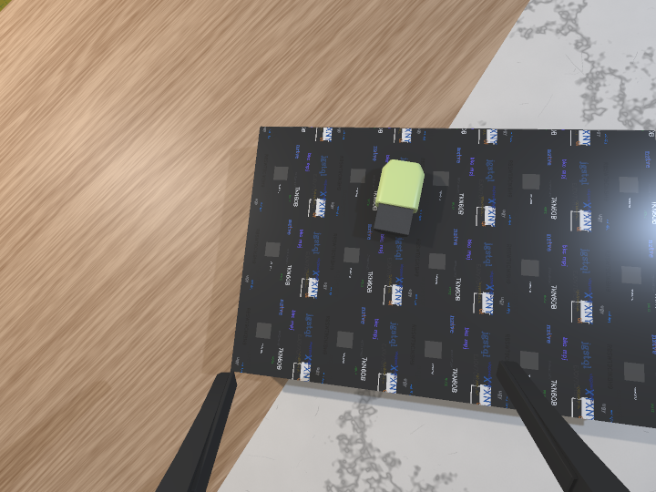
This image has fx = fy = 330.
How far does the camera sit from the plug at (398,197)? Roughly is fine. Spell it out.
Answer:
Two hundred millimetres
distance from the plug at (398,197) to pixel (236,464)? Roughly is fine. Spell it out.
Answer:
Two hundred fifteen millimetres
What's the range from the camera to the book at (466,269)? Roughly is fine. Spell it out.
Answer:
Two hundred two millimetres
What's the range from the camera to pixel (364,94)? Roughly is fine. Spell it out.
Answer:
Two hundred fifty-nine millimetres
Give the depth of pixel (620,8) relative to the camera. Roughly is fine. Spell it out.
Answer:
Two hundred thirty-nine millimetres
